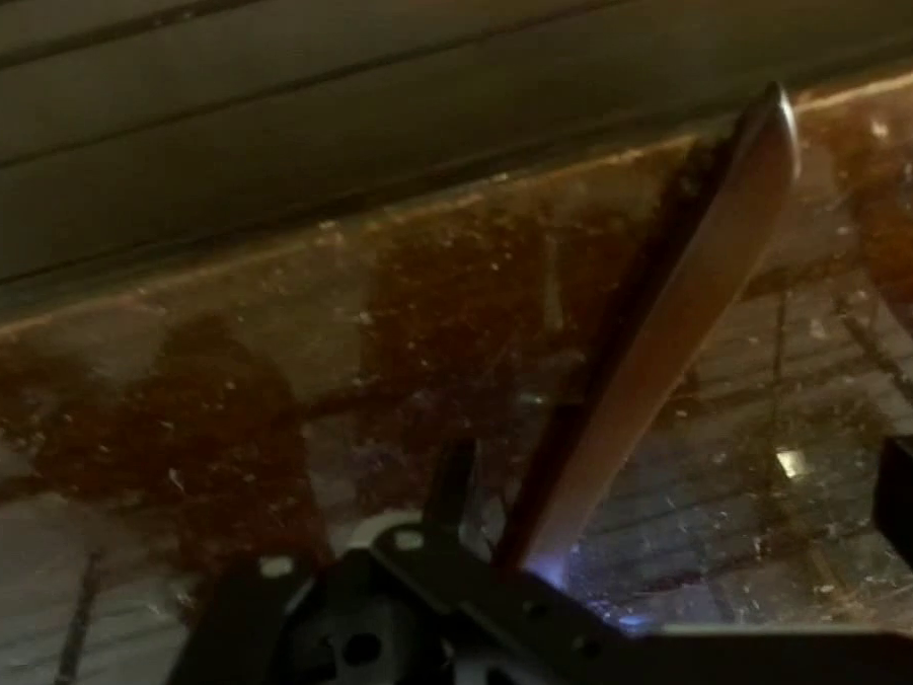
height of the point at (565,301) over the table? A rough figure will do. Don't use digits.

zero centimetres

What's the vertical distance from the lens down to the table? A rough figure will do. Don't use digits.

sixteen centimetres

